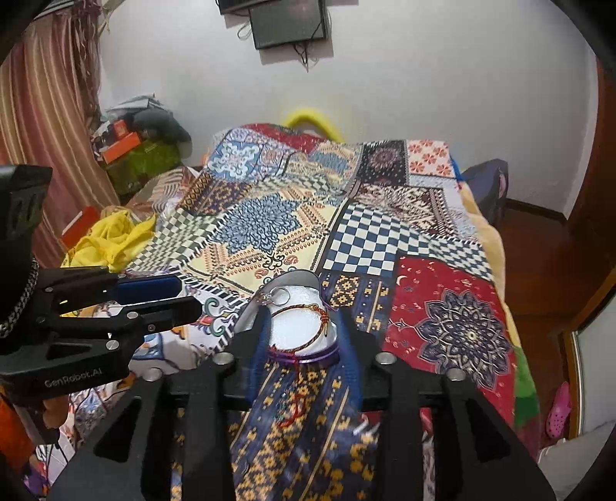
**how far apart the surface at (x=313, y=101) and the surface at (x=263, y=423)
Answer in m. Format: JSON**
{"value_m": 1.395}

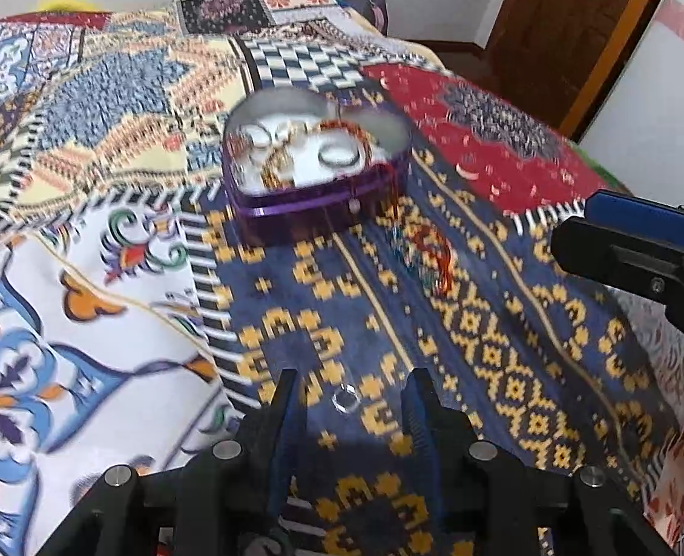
**how far apart the surface at (x=355, y=248) and the surface at (x=639, y=489)
Answer in m. Format: JSON**
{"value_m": 0.178}

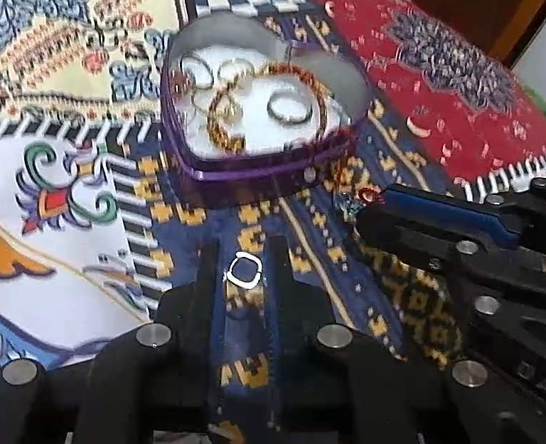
**how far apart the surface at (x=35, y=178) and the surface at (x=362, y=390)
Answer in m. Format: JSON**
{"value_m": 0.150}

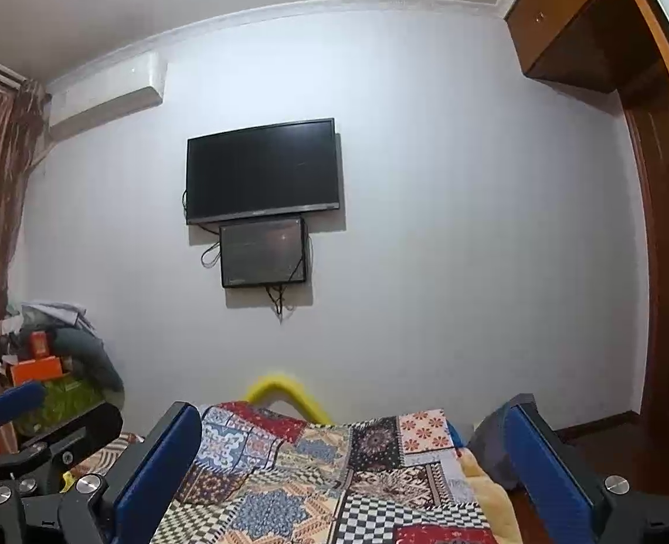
**how far apart the surface at (x=99, y=394) and the surface at (x=269, y=46)
Answer in m. Format: JSON**
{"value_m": 2.064}

